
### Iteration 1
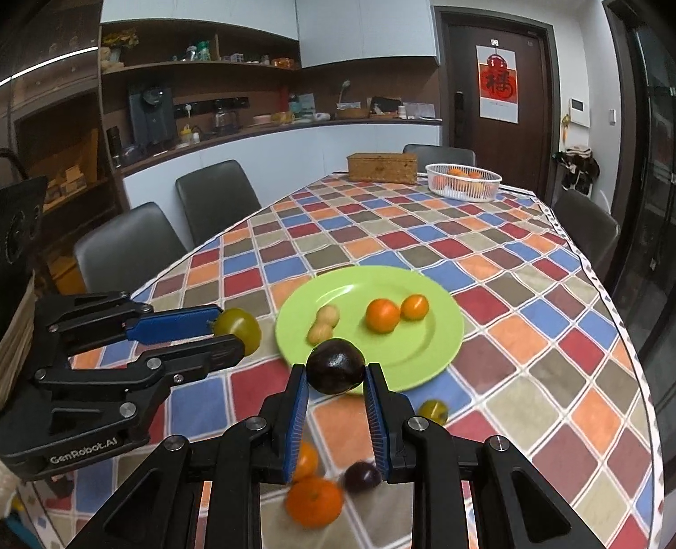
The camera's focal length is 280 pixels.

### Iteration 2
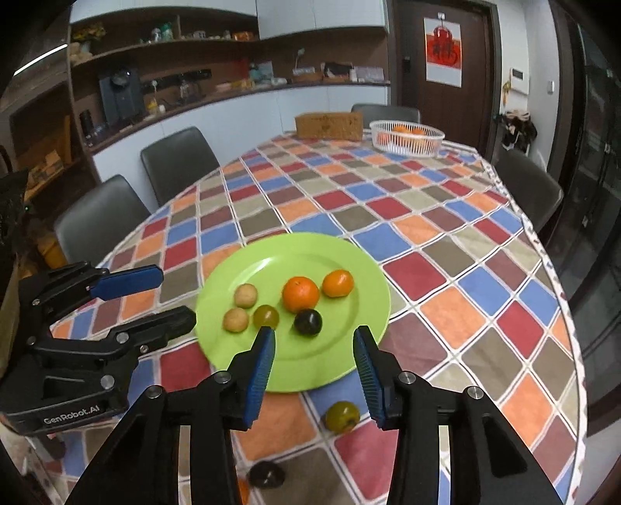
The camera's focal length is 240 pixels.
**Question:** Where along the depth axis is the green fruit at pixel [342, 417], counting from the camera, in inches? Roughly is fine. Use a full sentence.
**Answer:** From the lens, the green fruit at pixel [342, 417] is about 6 inches away.

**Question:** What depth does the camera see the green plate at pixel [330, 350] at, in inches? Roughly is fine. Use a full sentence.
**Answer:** The distance from the camera to the green plate at pixel [330, 350] is 8 inches.

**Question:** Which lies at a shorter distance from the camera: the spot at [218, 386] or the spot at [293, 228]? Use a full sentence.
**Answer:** Weighing the spot at [218, 386] against the spot at [293, 228] for camera distance, the nearer is the spot at [218, 386].

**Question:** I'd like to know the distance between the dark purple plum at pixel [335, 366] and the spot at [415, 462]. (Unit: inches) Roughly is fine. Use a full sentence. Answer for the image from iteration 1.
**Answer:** The Euclidean distance from the dark purple plum at pixel [335, 366] to the spot at [415, 462] measures 2 inches.

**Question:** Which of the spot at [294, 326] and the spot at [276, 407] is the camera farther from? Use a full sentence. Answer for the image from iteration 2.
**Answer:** Looking at the spot at [294, 326] and the spot at [276, 407], the one further back is the spot at [294, 326].

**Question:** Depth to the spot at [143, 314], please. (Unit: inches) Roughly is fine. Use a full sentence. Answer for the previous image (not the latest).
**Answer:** Judging by eye, the spot at [143, 314] is 5 inches from the camera.

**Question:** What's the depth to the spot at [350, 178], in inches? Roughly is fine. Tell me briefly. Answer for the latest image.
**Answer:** The spot at [350, 178] sits 20 inches from the camera.

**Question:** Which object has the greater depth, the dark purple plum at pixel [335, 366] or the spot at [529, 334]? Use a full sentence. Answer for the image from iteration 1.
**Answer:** Of the dark purple plum at pixel [335, 366] and the spot at [529, 334], the one with the larger depth is the spot at [529, 334].

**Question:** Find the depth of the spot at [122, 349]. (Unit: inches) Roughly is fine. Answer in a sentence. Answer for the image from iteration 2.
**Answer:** The distance between the camera and the spot at [122, 349] comes out to 3 inches.

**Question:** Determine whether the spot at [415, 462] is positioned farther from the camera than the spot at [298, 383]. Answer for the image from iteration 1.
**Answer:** No.

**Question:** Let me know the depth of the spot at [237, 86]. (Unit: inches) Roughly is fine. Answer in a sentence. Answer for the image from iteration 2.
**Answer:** The distance between the camera and the spot at [237, 86] comes out to 58 inches.

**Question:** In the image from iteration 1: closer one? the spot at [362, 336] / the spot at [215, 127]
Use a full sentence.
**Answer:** The nearer to the camera, of the spot at [362, 336] and the spot at [215, 127], is the spot at [362, 336].

